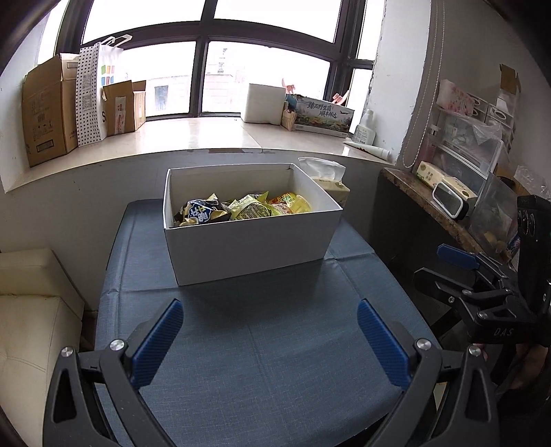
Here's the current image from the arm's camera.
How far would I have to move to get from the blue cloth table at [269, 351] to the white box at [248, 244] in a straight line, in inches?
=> I get 6 in.
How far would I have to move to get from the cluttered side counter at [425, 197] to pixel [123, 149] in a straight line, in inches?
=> I get 36 in.
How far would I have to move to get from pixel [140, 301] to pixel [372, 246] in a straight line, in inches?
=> I get 41 in.
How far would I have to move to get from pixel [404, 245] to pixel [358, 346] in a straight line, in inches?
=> I get 45 in.
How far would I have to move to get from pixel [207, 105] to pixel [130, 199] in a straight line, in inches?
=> I get 26 in.
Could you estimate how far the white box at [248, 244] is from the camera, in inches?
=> Its depth is about 12 in.
